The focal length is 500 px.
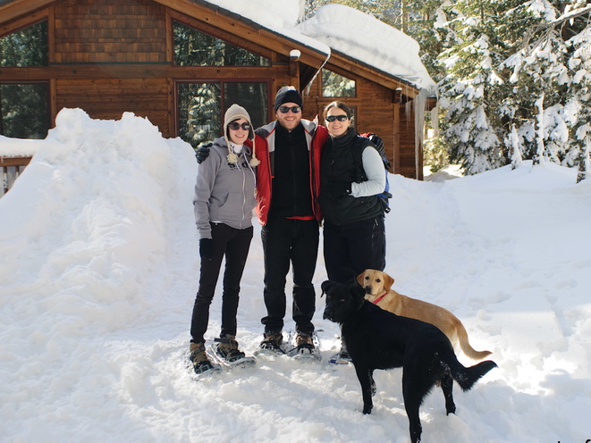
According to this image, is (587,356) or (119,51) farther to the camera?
(119,51)

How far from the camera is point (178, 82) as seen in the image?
39.2ft

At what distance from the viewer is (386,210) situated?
13.2ft

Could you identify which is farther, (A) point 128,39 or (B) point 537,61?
(B) point 537,61

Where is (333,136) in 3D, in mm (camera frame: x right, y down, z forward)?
(290, -655, 3863)

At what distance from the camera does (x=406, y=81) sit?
14445 mm

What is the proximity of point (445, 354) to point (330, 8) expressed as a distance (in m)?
17.0

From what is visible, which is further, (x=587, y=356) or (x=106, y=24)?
(x=106, y=24)

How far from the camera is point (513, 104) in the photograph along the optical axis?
17.8 m

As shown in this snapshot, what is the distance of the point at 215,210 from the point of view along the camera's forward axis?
371 cm

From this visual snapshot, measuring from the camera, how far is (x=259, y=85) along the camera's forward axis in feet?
39.6

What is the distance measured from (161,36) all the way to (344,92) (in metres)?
5.75

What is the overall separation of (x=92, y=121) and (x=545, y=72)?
48.0 feet

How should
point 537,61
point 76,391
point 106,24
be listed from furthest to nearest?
point 537,61
point 106,24
point 76,391

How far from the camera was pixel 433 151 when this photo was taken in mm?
24105

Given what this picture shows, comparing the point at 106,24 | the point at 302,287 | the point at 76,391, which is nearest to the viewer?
the point at 76,391

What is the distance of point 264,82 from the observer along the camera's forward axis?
1204 centimetres

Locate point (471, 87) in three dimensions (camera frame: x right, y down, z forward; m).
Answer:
(6.27, -4.79, 17.69)

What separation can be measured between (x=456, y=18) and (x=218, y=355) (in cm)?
2076

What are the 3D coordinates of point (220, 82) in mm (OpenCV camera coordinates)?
(-1770, -3290, 12039)

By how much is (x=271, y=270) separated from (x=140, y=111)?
9016 millimetres

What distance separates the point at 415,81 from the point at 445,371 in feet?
47.7

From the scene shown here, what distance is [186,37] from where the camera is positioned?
466 inches
